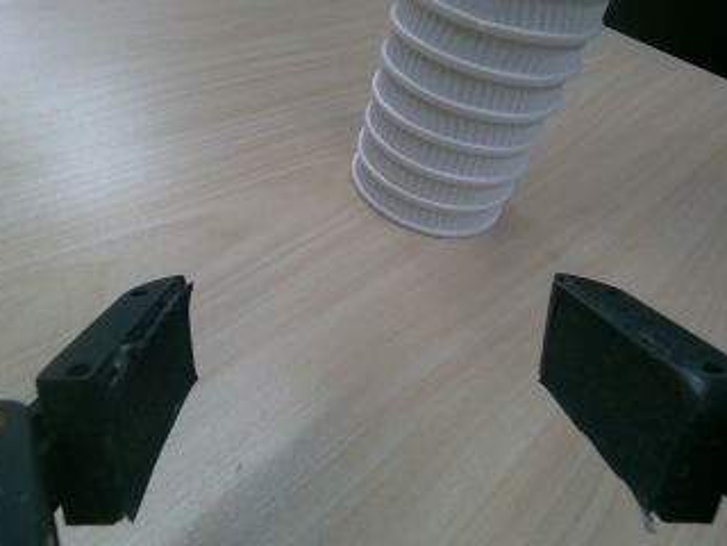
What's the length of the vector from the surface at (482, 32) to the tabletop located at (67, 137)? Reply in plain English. Close to 189 mm.
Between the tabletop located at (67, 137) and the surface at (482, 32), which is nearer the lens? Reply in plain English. The surface at (482, 32), by the look of it.
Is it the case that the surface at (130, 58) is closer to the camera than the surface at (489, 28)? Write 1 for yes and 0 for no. 0
